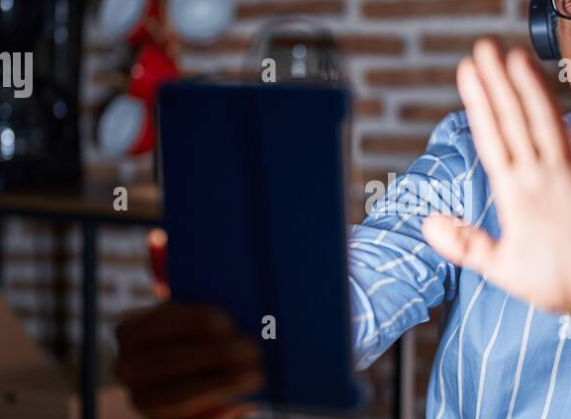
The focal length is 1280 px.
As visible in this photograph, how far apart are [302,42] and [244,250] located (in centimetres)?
226

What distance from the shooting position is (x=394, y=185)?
160 centimetres

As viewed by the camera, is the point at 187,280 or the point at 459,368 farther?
the point at 459,368

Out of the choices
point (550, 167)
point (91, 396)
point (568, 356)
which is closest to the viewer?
point (550, 167)

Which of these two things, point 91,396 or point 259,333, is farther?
point 91,396

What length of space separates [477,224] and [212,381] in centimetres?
70

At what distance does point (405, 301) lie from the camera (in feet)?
4.90

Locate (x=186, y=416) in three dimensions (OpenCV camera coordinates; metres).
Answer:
(-0.07, 0.15, 0.96)

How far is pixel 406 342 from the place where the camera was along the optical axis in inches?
97.3

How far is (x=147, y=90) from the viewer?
3208 mm

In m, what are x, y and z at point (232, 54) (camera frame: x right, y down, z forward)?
(-0.13, -0.39, 3.28)

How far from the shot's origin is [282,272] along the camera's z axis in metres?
0.87

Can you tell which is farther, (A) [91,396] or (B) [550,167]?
(A) [91,396]

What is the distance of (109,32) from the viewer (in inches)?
125

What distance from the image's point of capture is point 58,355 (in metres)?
3.61

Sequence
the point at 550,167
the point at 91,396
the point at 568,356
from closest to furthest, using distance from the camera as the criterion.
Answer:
the point at 550,167 → the point at 568,356 → the point at 91,396

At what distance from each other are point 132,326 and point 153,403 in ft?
0.20

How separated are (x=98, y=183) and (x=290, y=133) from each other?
7.99ft

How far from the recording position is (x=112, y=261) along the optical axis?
3474mm

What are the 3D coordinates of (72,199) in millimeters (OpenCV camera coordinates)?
(-461, -22, 2860)

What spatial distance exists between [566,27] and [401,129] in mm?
1443

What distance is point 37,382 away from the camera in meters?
3.01

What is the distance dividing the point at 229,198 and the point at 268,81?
85 millimetres
